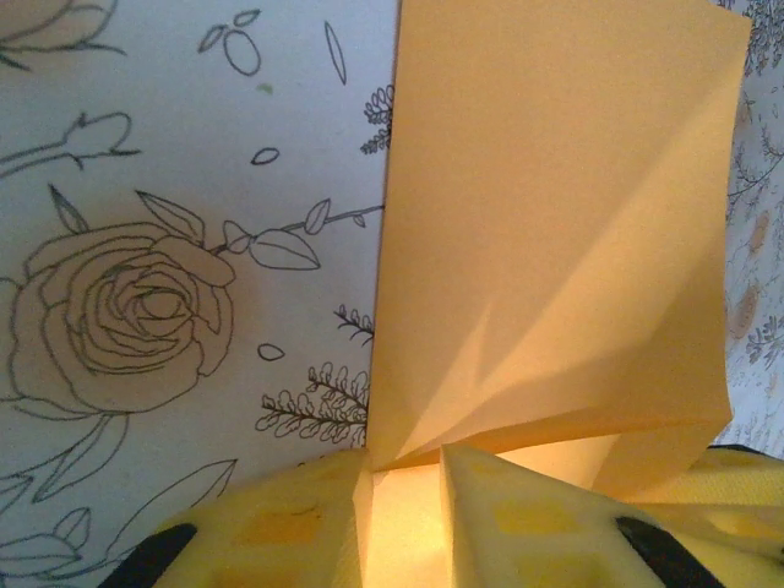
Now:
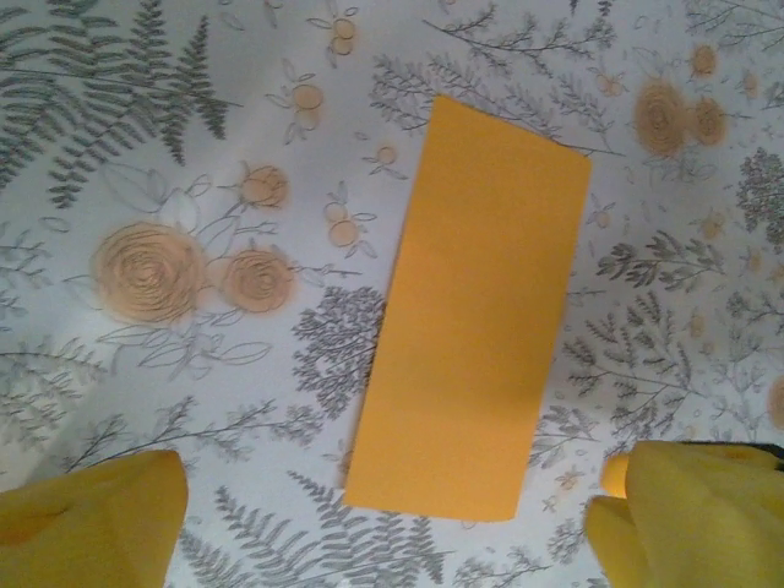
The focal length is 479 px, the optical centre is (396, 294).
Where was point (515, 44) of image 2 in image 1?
out of view
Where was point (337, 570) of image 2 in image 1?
out of view
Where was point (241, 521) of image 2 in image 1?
out of view
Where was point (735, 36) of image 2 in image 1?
out of view
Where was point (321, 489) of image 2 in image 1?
out of view
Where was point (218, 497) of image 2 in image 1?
out of view
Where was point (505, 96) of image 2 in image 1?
out of view
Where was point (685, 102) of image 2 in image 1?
out of view
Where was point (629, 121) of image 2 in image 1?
out of view
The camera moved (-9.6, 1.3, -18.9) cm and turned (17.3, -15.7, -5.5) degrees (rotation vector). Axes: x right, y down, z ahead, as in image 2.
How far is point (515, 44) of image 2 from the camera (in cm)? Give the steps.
Same point in image 1: out of view, so can't triangulate
Depth ≈ 24.7 cm
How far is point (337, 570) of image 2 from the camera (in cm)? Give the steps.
Same point in image 1: out of view, so can't triangulate
Depth ≈ 21.6 cm
